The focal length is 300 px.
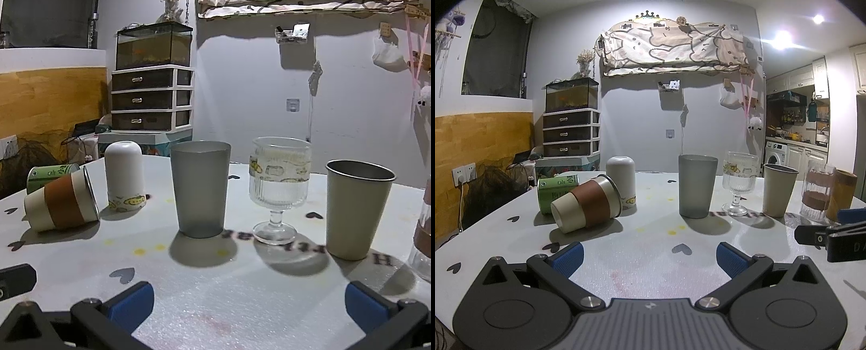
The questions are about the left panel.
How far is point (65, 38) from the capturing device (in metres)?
1.289

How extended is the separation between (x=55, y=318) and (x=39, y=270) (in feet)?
0.887

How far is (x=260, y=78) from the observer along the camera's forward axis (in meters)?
1.230

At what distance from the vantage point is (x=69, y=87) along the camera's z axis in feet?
4.261

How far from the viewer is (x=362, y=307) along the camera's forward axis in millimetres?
97

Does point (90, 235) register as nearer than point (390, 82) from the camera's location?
Yes

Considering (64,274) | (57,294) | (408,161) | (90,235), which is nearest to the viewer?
(57,294)

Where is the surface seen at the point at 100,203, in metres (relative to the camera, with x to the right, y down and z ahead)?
(-0.200, 0.045, 0.485)

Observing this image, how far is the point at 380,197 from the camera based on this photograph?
0.272 meters

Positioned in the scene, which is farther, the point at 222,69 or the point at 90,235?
the point at 222,69

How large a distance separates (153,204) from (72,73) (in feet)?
3.867

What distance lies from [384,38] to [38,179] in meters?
1.234

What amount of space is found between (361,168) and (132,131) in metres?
1.088

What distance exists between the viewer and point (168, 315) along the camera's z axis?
23.2 cm

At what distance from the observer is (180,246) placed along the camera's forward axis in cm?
34.7

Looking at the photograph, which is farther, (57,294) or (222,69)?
(222,69)

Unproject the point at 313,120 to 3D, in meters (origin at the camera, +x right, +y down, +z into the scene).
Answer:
(0.407, -0.238, 1.188)

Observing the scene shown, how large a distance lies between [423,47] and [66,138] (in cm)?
163.2

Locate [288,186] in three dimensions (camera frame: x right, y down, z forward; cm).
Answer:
(8.0, 1.2, 31.9)

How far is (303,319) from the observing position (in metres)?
0.221

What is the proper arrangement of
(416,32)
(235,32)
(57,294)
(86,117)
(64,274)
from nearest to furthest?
(57,294) < (64,274) < (416,32) < (235,32) < (86,117)

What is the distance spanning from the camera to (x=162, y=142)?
119.3cm

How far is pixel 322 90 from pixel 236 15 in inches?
19.56
